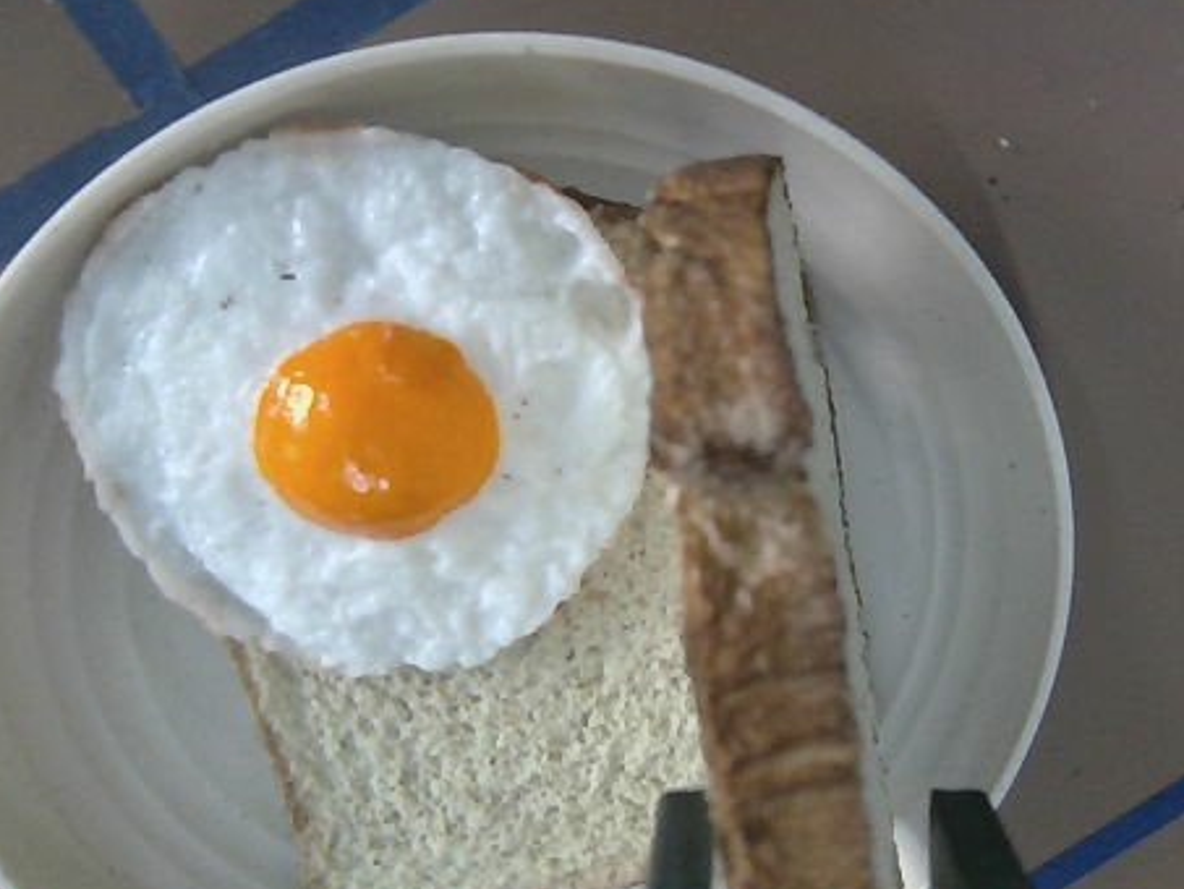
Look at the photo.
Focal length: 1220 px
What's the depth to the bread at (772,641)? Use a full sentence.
The depth of the bread at (772,641) is 4.7 in.
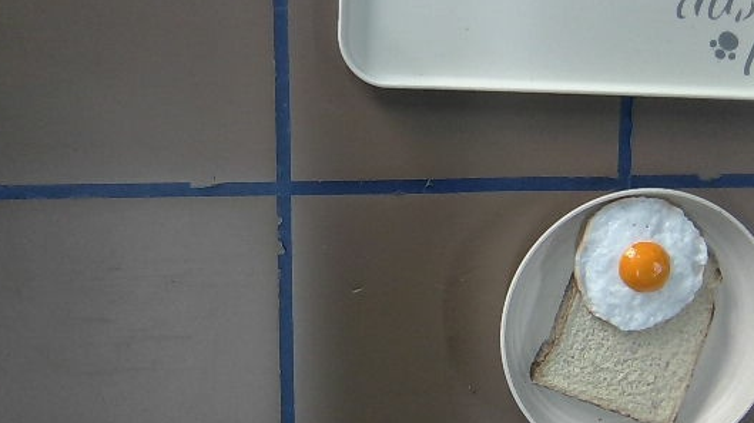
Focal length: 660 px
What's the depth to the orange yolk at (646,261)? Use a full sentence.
The depth of the orange yolk at (646,261) is 17.3 in.
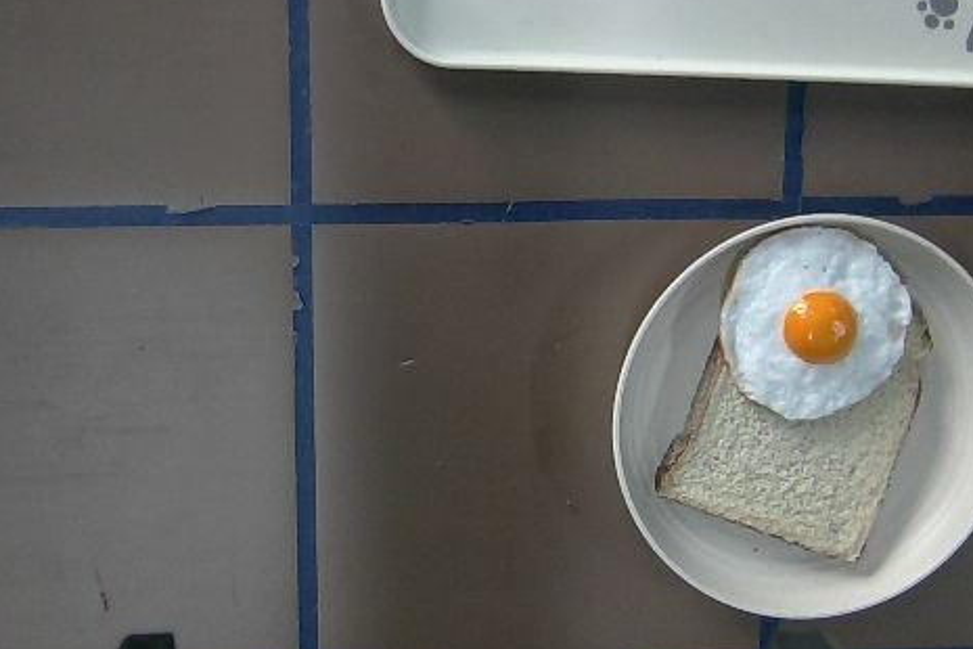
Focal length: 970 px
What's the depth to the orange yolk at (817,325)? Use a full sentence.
The depth of the orange yolk at (817,325) is 17.6 in.
